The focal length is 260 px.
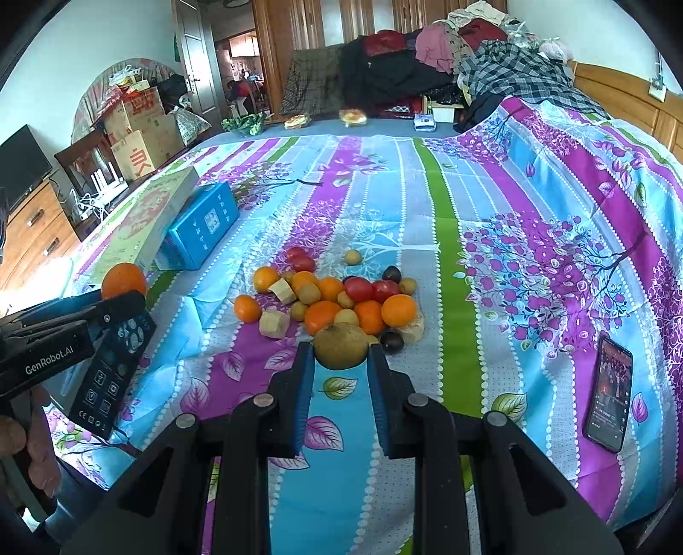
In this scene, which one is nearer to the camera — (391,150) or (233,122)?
(391,150)

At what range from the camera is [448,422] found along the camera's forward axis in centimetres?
6.5

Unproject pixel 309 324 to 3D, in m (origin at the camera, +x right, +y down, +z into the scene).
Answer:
(-0.034, 0.044, 0.285)

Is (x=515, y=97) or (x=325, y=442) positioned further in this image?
(x=515, y=97)

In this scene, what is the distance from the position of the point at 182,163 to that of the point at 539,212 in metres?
1.215

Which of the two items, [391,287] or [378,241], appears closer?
[391,287]

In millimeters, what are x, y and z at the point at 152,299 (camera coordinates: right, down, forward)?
(-299, 25, 338)

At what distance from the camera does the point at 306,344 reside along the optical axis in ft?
0.379

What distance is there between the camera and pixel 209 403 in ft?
0.771

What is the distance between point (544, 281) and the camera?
0.312 m

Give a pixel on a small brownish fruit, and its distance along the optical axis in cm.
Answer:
(342, 345), 11.5 cm

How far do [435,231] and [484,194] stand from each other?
0.210m

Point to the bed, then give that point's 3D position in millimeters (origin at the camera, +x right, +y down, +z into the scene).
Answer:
(448,205), at (210, -153, 463)

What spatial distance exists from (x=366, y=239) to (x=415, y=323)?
0.595 feet

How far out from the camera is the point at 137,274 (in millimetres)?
151

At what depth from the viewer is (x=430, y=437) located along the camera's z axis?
60 millimetres

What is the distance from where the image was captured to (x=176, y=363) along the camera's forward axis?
0.262 meters

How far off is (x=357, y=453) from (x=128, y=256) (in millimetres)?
364

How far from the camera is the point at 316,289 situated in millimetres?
304
